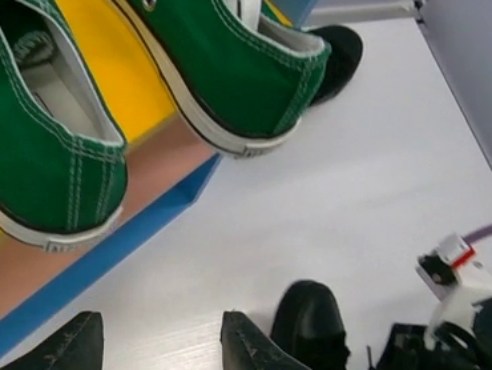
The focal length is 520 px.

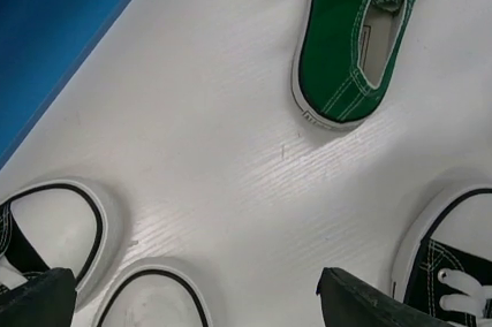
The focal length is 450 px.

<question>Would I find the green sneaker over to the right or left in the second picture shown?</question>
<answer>Right</answer>
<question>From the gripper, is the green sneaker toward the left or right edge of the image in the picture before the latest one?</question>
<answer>Left</answer>
